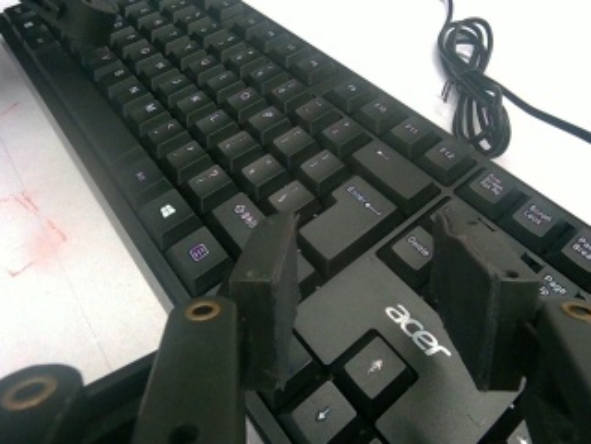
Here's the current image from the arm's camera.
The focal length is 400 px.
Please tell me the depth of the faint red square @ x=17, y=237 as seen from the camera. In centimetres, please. approx. 17.9 cm
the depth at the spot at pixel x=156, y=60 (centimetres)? approx. 21.7 cm
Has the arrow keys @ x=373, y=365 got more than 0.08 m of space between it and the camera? yes
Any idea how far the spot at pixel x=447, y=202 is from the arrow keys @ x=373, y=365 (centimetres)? approx. 6.6 cm
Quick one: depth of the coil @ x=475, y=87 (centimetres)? approx. 19.2 cm
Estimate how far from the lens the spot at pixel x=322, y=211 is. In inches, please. approx. 6.0 in
